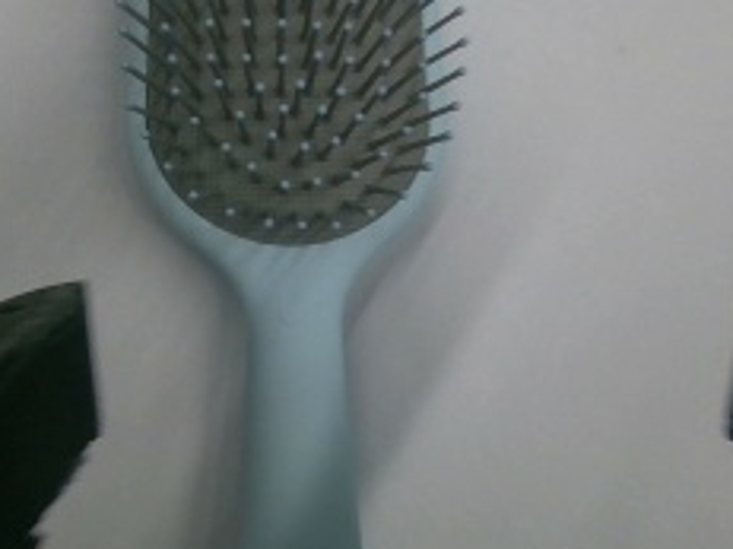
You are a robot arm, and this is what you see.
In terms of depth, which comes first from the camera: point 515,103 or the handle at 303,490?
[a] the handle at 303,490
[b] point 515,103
a
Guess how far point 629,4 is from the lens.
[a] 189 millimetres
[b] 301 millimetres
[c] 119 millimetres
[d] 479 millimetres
a
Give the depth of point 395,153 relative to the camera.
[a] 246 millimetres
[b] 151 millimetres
b
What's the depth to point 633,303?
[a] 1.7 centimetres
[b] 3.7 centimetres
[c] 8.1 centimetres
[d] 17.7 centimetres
d
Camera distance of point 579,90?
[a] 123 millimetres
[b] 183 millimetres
b
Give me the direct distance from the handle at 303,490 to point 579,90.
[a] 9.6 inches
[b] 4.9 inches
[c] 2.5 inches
b
